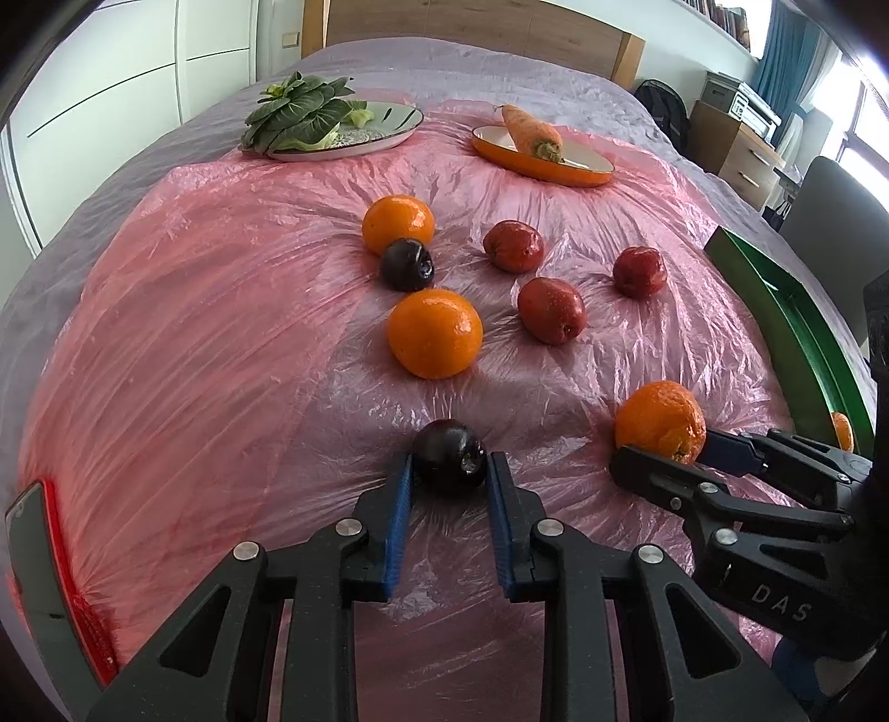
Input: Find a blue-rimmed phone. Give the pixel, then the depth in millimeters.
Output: This image doesn't seem to have a blue-rimmed phone in it.
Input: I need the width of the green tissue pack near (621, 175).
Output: I can't see the green tissue pack here.
